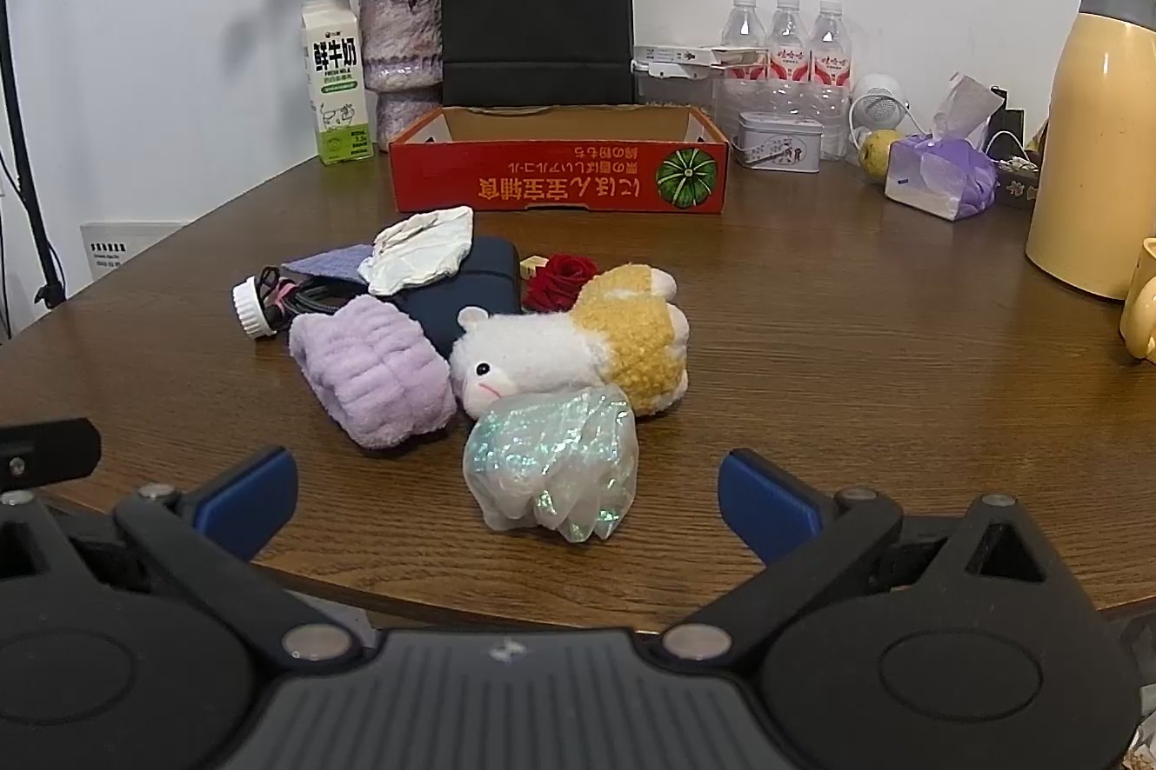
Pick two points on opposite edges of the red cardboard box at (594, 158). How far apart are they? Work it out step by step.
Real size: about 32.1 cm
Opposite edges: (390, 157), (726, 159)
Size in the image = sqrt((726 - 390)^2 + (159 - 157)^2) = 336 px
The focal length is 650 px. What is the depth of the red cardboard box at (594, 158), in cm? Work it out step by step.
Distance = focal length * real size / size in the image = 650 * 32.1 / 336 = 62.1 cm
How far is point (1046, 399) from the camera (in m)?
0.293
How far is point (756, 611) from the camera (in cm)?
6.1
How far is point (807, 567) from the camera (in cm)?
6.8
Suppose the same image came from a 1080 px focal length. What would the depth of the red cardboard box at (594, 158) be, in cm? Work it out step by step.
Distance = focal length * real size / size in the image = 1080 * 32.1 / 336 = 103.2 cm
